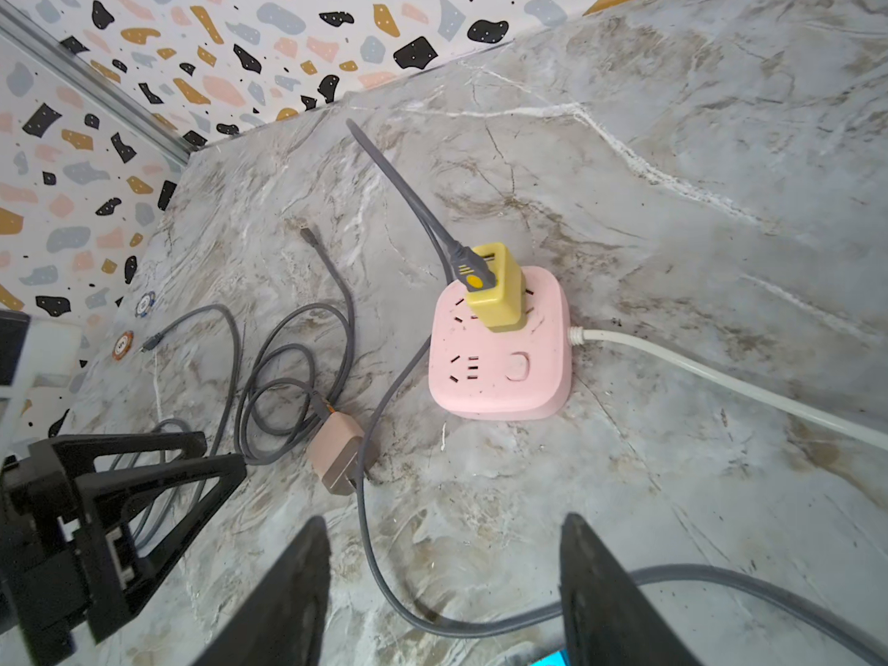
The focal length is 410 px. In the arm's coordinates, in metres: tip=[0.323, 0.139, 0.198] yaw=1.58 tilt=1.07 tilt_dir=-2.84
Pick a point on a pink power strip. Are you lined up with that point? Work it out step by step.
Pink power strip: pixel (496, 374)
Going straight down, the gripper lands at: (595, 553)
Error right in the image ~ -0.040 m
Error up in the image ~ 0.095 m
Image right, in the arm's axes = (cos(yaw), sin(yaw)) = (cos(1.58), sin(1.58)) = (-0.009, 1.000)
Image up, in the arm's axes = (-sin(yaw), cos(yaw)) = (-1.000, -0.009)
Move = error right * image right + error up * image up = -0.040 * (-0.009, 1.000) + 0.095 * (-1.000, -0.009) = (-0.095, -0.041) m
New position = tip + move = (0.323, 0.139) + (-0.095, -0.041) = (0.228, 0.098) m
Length of the move = sqrt((-0.095)**2 + (-0.041)**2) = 0.103 m
Lined up (within 0.02 m)? 0.103 >= 0.02, so no
